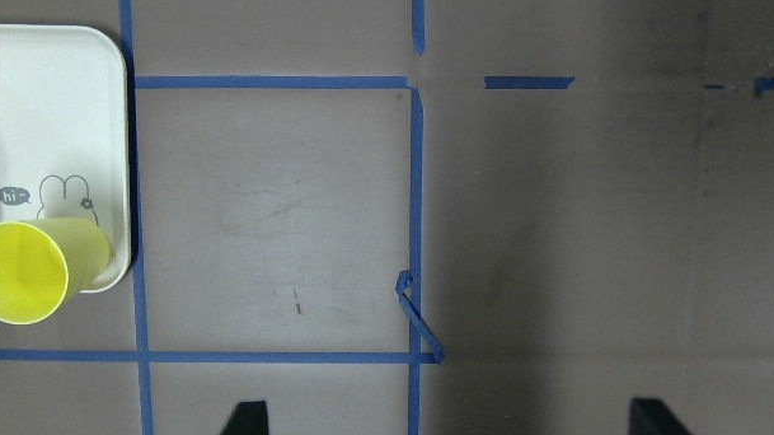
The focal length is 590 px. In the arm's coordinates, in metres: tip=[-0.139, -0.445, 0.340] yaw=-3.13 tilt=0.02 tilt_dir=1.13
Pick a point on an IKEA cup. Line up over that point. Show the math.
IKEA cup: pixel (67, 267)
Spot straight below the gripper: (425, 210)
Gap right in the image ≈ -0.260 m
Gap up in the image ≈ -0.027 m
Image right, in the arm's axes = (cos(yaw), sin(yaw)) = (cos(-3.13), sin(-3.13)) = (-1.000, -0.012)
Image up, in the arm's axes = (-sin(yaw), cos(yaw)) = (0.012, -1.000)
Move = gap right × image right + gap up × image up = -0.260 × (-1.000, -0.012) + (-0.027) × (0.012, -1.000) = (0.260, 0.030) m
Goal = tip + move = (-0.139, -0.445) + (0.260, 0.030) = (0.121, -0.415) m
Distance to move = √(0.260² + 0.030²) = 0.262 m
Already lined up (within 0.02 m)? 0.262 ≥ 0.02, so no
